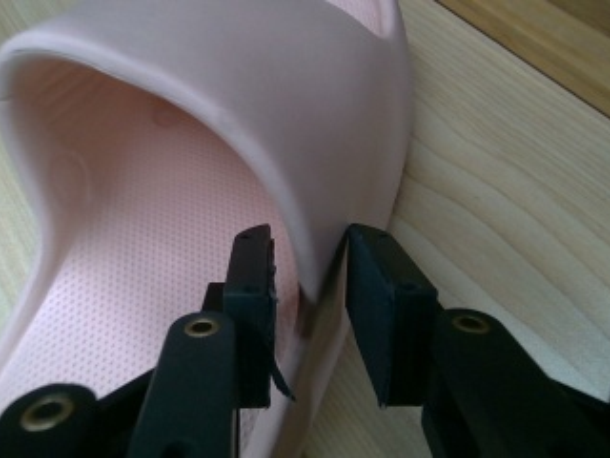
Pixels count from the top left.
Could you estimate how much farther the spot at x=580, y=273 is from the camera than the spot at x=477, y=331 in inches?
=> about 2.9 in
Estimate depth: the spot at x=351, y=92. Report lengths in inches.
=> about 4.4 in
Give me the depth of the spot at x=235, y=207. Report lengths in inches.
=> about 6.0 in
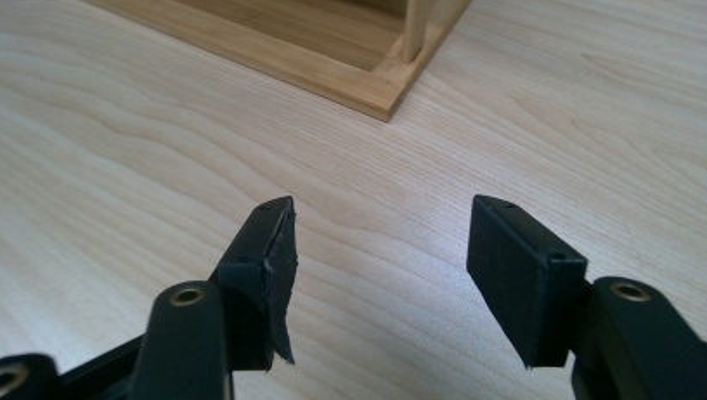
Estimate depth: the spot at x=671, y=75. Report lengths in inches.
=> about 8.3 in
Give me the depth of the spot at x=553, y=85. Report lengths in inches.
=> about 8.2 in
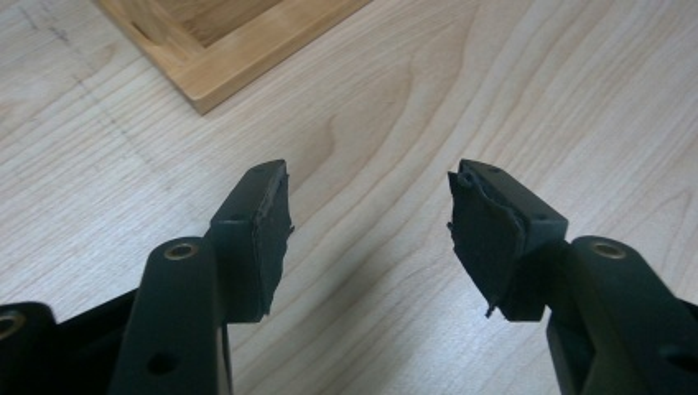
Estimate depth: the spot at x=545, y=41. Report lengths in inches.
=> about 7.3 in
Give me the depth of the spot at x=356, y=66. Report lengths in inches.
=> about 6.7 in
